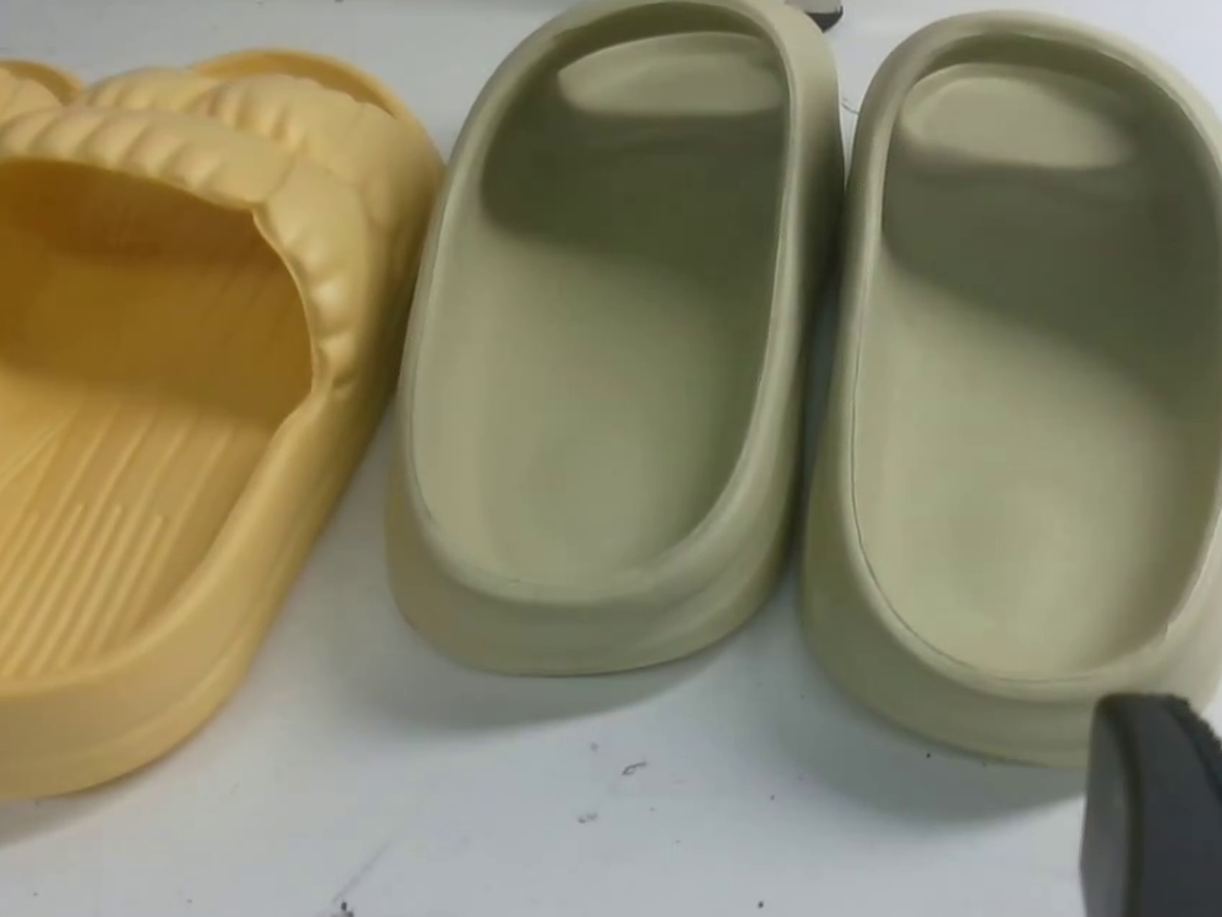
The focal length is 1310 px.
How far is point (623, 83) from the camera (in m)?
0.347
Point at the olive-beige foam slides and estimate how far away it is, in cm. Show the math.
Position in the image: (611, 402)
Endpoints: (416, 298), (801, 358)
Apparent size = sqrt((801 - 416)^2 + (358 - 298)^2) = 390 px
True size ≈ 9.1 cm
Distance from the camera = focal length * true size / apparent size = 1310 * 9.1 / 390 = 30.6 cm
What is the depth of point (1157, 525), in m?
0.282
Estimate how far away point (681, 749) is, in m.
0.285
